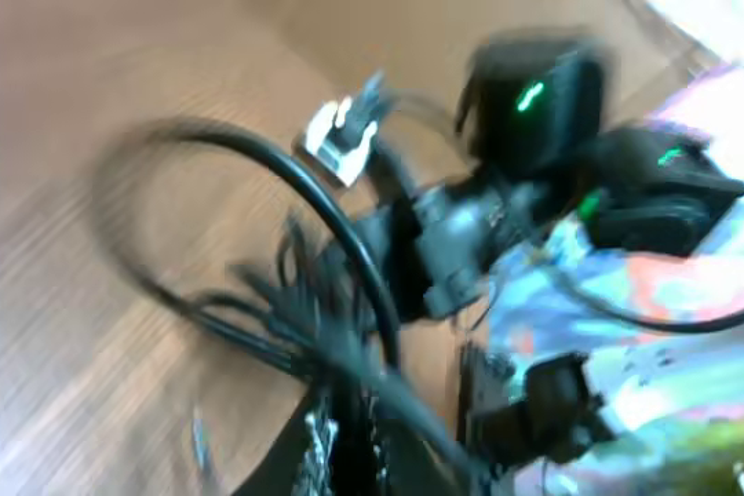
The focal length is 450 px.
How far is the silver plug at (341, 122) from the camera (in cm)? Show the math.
Physical span ≈ 3.5 cm
Endpoints: (316, 111), (374, 136)
Span in the image = √((374 − 316)² + (136 − 111)²) = 63 px
Distance = focal length × physical span / span in the image = 450 × 3.5 / 63 = 25.0 cm
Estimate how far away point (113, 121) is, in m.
0.455
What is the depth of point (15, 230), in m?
0.335
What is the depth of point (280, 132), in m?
0.645
